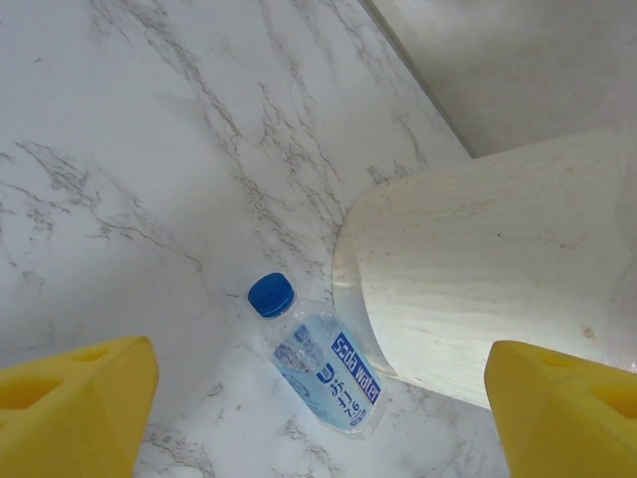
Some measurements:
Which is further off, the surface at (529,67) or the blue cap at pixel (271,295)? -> the surface at (529,67)
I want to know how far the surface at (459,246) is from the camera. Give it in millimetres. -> around 285 millimetres
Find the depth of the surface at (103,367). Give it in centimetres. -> around 7.6 centimetres
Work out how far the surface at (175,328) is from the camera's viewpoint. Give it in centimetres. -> around 27.1 centimetres
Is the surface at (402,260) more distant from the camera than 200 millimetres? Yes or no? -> yes
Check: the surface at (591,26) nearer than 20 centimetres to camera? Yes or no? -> no
